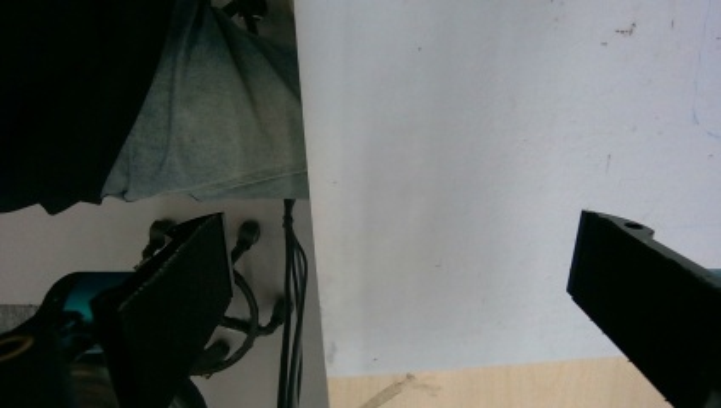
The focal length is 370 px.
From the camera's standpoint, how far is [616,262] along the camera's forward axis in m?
0.083

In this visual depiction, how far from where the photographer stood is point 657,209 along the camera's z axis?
0.303 m

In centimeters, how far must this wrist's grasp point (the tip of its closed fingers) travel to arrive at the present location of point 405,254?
19.5

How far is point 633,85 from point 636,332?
0.277m

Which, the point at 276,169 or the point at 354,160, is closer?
the point at 354,160

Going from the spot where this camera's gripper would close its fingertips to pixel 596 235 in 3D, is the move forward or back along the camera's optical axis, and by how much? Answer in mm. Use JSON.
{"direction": "back", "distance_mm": 24}

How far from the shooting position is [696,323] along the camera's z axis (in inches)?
2.57

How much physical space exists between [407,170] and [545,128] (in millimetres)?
111

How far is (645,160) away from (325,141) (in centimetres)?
25.5

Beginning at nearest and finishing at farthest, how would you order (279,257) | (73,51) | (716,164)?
(73,51), (716,164), (279,257)

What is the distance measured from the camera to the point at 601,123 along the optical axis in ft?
0.933

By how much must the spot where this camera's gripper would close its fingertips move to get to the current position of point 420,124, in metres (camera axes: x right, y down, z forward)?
(0.037, -0.065, 0.165)

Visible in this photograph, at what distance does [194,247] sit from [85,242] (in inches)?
40.83

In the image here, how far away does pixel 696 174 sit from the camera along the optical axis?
29.8 cm

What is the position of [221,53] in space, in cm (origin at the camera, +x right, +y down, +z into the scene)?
(-13.1, -14.2, 34.9)

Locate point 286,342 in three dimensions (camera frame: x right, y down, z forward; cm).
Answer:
(-18.2, 34.6, 91.3)

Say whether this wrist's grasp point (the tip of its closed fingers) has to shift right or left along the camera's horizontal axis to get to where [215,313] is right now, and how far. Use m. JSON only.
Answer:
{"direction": "left", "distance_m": 0.043}

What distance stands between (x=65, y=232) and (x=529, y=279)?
3.385 feet

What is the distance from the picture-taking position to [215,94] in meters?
0.344

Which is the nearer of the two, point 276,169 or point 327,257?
point 327,257

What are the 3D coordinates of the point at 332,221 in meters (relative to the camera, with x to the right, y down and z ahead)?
(-0.022, 0.015, 0.293)

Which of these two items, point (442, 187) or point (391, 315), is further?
point (391, 315)

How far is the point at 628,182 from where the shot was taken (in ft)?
0.972

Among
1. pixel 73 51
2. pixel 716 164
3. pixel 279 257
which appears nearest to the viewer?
pixel 73 51

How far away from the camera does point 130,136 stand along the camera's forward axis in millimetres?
333

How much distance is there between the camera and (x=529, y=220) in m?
0.299

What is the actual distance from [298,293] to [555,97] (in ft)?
2.432
